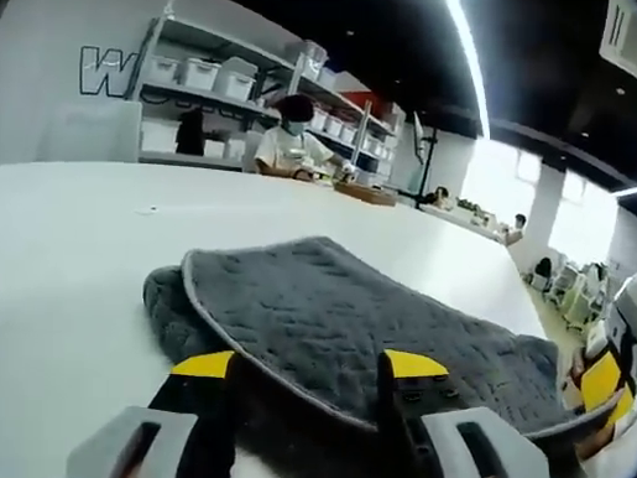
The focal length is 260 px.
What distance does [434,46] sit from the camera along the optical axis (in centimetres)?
244.7

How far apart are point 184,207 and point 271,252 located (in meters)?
0.263

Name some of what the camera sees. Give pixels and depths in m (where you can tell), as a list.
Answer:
- person (287, 146): 1.688 m
- towel stand shelves (240, 78): 1.998 m
- white table (43, 264)

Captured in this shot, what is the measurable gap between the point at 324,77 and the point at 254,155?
5.987ft

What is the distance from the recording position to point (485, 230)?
9.276 ft

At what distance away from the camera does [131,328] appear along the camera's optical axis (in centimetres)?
13.9

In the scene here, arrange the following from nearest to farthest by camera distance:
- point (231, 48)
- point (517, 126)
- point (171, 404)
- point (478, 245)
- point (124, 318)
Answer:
1. point (171, 404)
2. point (124, 318)
3. point (478, 245)
4. point (231, 48)
5. point (517, 126)

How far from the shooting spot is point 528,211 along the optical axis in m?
4.022

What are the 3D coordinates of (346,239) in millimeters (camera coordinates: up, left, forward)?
(-1, -55, 503)

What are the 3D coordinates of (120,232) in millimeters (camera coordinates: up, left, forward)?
(8, 246, 257)

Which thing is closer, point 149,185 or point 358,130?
point 149,185

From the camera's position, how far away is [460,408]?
57 millimetres

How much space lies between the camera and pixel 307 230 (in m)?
0.486

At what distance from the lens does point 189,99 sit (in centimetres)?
208.9

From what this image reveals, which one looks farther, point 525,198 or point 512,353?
point 525,198

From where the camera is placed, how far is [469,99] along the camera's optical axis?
357.8 cm

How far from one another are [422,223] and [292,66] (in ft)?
7.367

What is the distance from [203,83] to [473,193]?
5.090 meters
